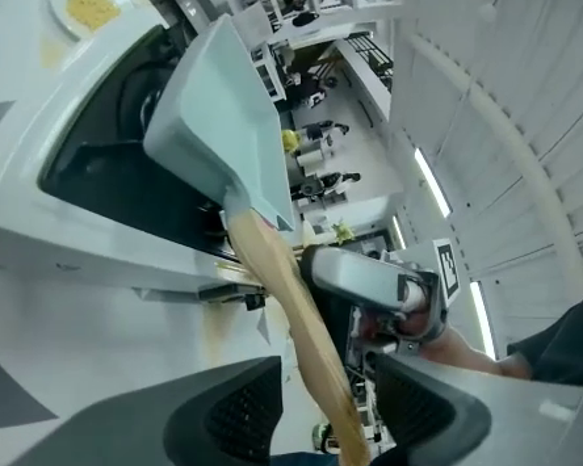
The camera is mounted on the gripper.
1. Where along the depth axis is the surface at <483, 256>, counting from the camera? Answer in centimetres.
198.2 cm
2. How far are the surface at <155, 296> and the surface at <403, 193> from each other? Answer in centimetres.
535.7 cm
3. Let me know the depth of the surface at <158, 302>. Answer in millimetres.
179 mm
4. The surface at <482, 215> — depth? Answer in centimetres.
190.4 cm
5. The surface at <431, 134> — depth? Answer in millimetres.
2703 mm
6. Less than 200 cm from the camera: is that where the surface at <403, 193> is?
No
